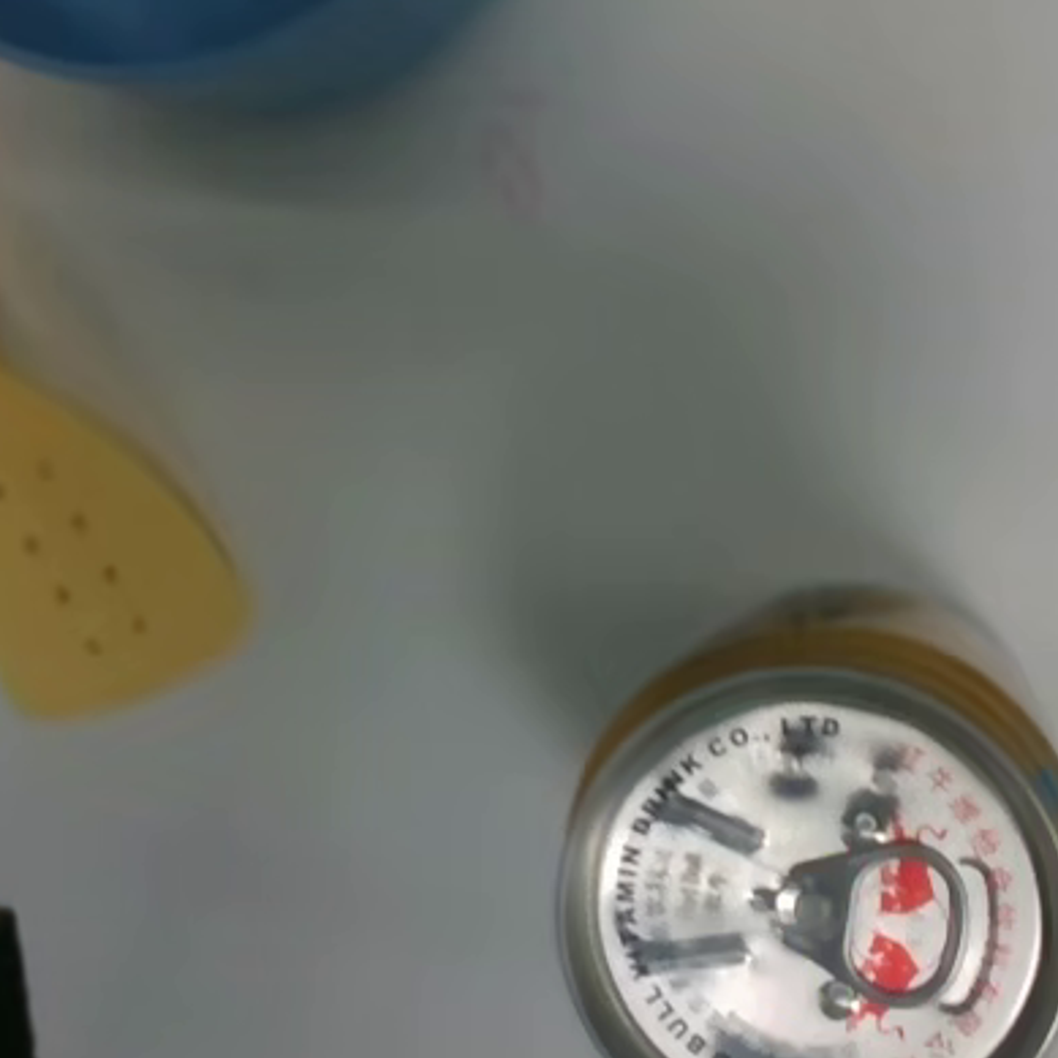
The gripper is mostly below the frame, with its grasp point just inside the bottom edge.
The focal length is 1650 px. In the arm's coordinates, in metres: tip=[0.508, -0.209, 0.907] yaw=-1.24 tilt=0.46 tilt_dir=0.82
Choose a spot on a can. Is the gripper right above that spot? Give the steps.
Can: at (828, 871)
Where the gripper would land: (733, 880)
Gap right in the picture ≈ 0.010 m
Gap up in the picture ≈ 0.002 m
Picture right, in the arm's axes = (cos(yaw), sin(yaw)) = (cos(-1.24), sin(-1.24)) = (0.325, -0.946)
Picture up, in the arm's axes = (-sin(yaw), cos(yaw)) = (0.946, 0.325)
Move = gap right × picture right + gap up × picture up = 0.010 × (0.325, -0.946) + 0.002 × (0.946, 0.325) = (0.005, -0.009) m
New position = tip + move = (0.508, -0.209) + (0.005, -0.009) = (0.513, -0.218) m
Length of the move = √(0.005² + (-0.009)²) = 0.010 m
Lined up (within 0.02 m)? 0.010 < 0.02, so yes
